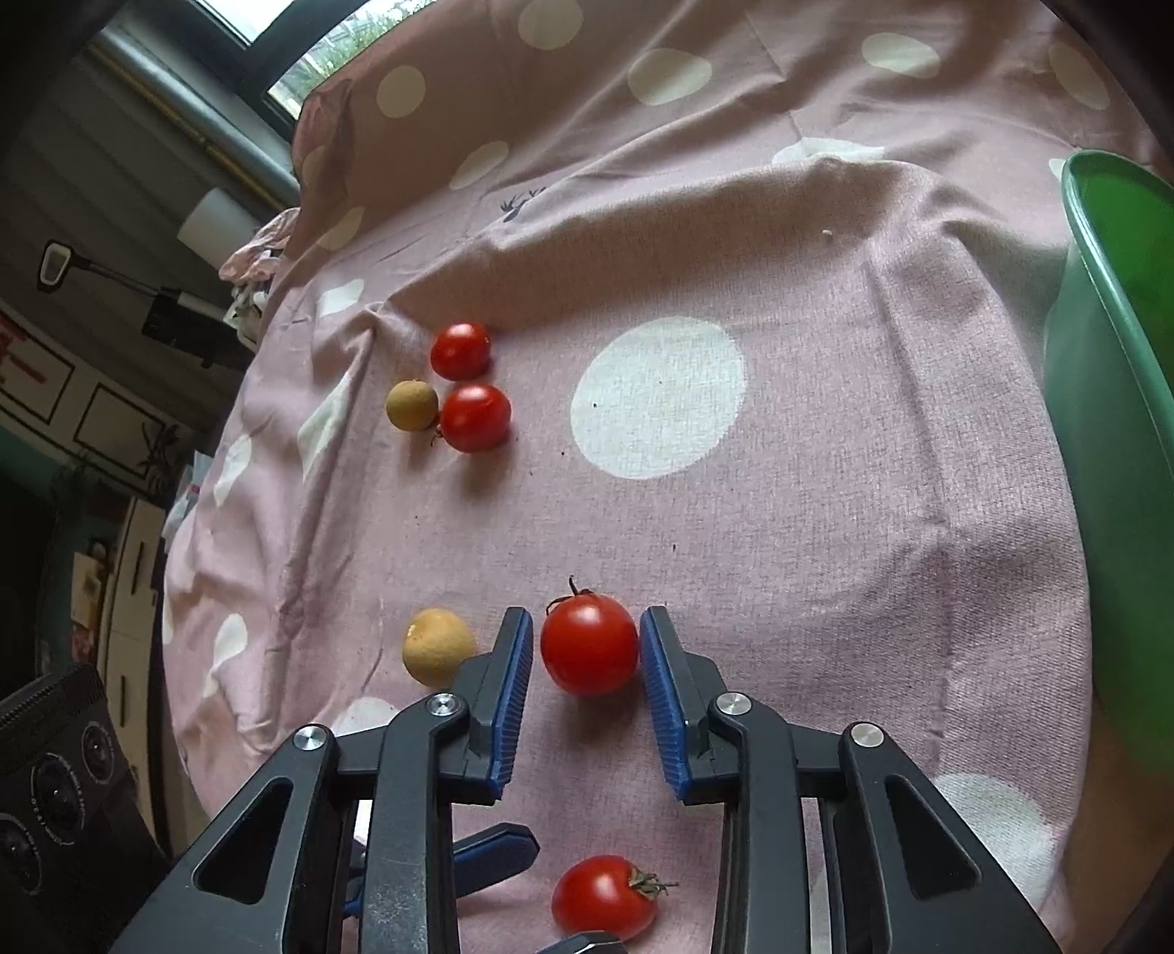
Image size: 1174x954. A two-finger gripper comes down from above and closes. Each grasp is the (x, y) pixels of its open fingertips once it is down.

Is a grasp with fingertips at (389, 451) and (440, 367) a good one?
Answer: No

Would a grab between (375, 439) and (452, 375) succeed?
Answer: No

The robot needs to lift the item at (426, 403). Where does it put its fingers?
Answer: [[396, 462], [427, 360]]

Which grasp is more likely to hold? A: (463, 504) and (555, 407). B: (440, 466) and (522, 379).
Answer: B

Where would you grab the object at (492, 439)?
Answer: [[445, 474], [530, 385]]

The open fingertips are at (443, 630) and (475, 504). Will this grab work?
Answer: No

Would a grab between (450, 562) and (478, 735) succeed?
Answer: Yes

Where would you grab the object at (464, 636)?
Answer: [[443, 718], [465, 583]]

